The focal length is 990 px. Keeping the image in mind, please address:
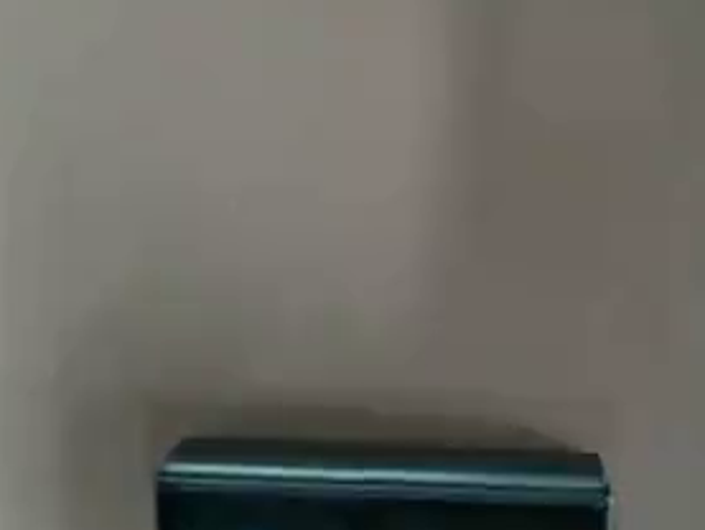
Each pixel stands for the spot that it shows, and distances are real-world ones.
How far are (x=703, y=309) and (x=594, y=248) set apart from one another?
0.021 metres

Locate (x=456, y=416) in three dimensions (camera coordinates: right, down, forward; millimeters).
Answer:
(18, 26, 165)

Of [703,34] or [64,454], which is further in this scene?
[64,454]

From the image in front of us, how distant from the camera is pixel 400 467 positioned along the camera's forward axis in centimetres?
15.7

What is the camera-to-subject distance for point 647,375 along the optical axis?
16.0cm

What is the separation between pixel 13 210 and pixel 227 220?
3.6cm

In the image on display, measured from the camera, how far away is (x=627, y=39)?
0.154m

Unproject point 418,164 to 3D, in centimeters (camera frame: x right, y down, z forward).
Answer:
(1.1, -1.6, 16.1)

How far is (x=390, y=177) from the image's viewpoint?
0.162 metres

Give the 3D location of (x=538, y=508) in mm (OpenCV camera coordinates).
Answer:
(29, 38, 151)

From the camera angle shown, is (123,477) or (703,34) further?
(123,477)

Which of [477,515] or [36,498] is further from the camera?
[36,498]

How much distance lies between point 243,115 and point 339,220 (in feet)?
0.076

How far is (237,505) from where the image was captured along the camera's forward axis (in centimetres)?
15.8

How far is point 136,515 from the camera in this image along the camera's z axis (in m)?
0.175

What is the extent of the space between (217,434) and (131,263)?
3.2cm

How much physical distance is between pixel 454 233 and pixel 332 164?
2.3 cm

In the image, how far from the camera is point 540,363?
16.2 cm

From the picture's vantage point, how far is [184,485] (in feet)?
0.521

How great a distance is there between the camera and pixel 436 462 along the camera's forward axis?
160 millimetres

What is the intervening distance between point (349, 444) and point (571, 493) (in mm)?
38
